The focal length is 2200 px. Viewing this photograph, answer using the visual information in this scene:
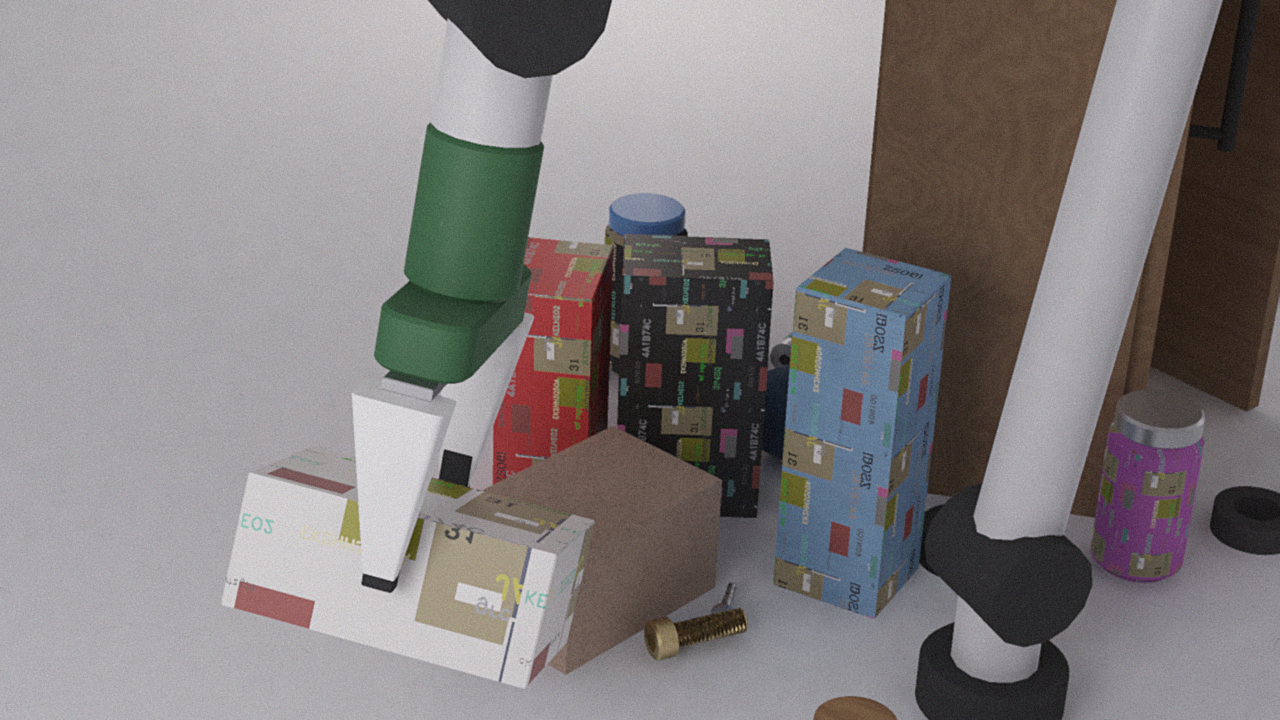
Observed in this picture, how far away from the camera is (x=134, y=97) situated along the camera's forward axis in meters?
2.12

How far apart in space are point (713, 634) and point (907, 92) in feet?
1.19

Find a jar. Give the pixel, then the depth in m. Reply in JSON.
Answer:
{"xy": [1148, 485], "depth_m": 1.390}

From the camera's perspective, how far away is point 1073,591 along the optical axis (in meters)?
1.24

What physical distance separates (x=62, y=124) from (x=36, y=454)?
61.6 cm

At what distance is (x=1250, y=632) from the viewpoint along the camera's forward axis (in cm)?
138.3

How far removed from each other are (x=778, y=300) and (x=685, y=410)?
355mm

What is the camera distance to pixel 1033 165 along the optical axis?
54.94 inches

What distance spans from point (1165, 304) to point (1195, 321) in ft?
0.09

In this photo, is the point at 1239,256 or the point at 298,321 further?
the point at 298,321

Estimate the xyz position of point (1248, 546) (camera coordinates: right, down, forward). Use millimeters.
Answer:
(404, 124, 1464)

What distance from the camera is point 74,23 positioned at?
2.30m

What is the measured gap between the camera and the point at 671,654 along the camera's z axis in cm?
132.6

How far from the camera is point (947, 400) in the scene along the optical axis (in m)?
1.48

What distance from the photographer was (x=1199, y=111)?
1592mm

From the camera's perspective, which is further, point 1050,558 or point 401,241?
point 401,241

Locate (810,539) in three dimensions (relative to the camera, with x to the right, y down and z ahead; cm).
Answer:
(10.7, 11.2, 138.1)

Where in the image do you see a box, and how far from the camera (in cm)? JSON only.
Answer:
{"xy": [453, 574], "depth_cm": 103.2}

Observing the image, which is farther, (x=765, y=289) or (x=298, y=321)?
(x=298, y=321)
